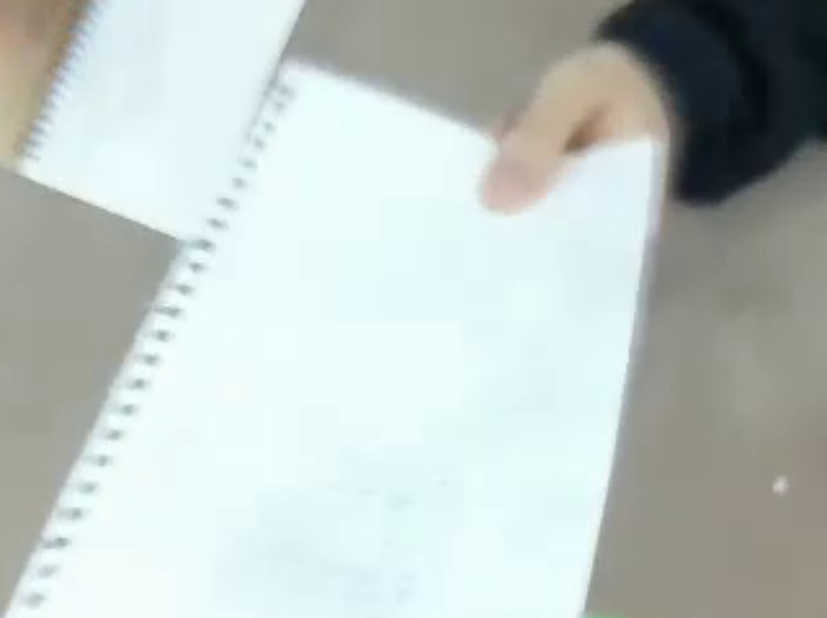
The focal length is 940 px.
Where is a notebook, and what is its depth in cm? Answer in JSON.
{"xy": [320, 531], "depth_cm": 23.0}
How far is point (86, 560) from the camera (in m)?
0.218
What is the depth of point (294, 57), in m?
0.480
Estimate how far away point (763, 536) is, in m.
0.406
